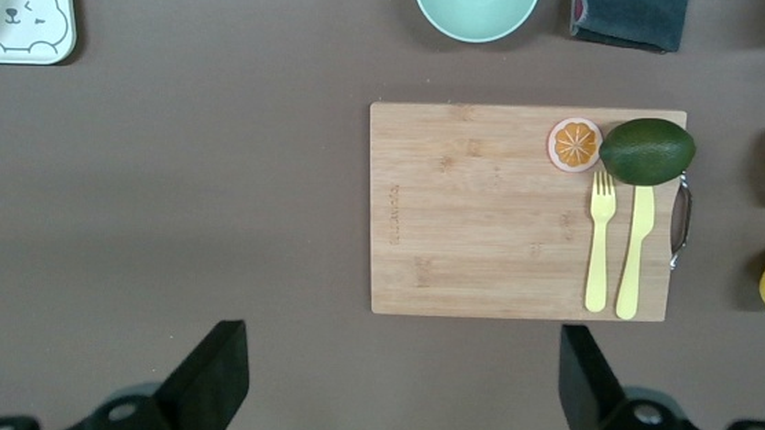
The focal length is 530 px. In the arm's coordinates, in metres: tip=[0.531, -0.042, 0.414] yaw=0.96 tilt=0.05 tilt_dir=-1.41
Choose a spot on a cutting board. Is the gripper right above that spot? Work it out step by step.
Cutting board: pixel (482, 230)
Where the gripper would land: (444, 141)
Gap right in the picture ≈ 0.040 m
Gap up in the picture ≈ -0.097 m
Picture right, in the arm's axes = (cos(yaw), sin(yaw)) = (cos(0.96), sin(0.96)) = (0.574, 0.819)
Picture up, in the arm's axes = (-sin(yaw), cos(yaw)) = (-0.819, 0.574)
Move = gap right × picture right + gap up × picture up = 0.040 × (0.574, 0.819) + (-0.097) × (-0.819, 0.574) = (0.102, -0.023) m
Goal = tip + move = (0.531, -0.042) + (0.102, -0.023) = (0.633, -0.065) m
Length of the move = √(0.102² + (-0.023)²) = 0.105 m
Lined up (within 0.02 m)? 0.105 ≥ 0.02, so no
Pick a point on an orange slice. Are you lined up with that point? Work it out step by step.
Orange slice: pixel (575, 138)
Where the gripper would land: (444, 141)
Gap right in the picture ≈ 0.136 m
Gap up in the picture ≈ 0.005 m
Picture right, in the arm's axes = (cos(yaw), sin(yaw)) = (cos(0.96), sin(0.96)) = (0.574, 0.819)
Picture up, in the arm's axes = (-sin(yaw), cos(yaw)) = (-0.819, 0.574)
Move = gap right × picture right + gap up × picture up = 0.136 × (0.574, 0.819) + 0.005 × (-0.819, 0.574) = (0.074, 0.114) m
Goal = tip + move = (0.531, -0.042) + (0.074, 0.114) = (0.605, 0.072) m
Length of the move = √(0.074² + 0.114²) = 0.136 m
Lined up (within 0.02 m)? 0.136 ≥ 0.02, so no
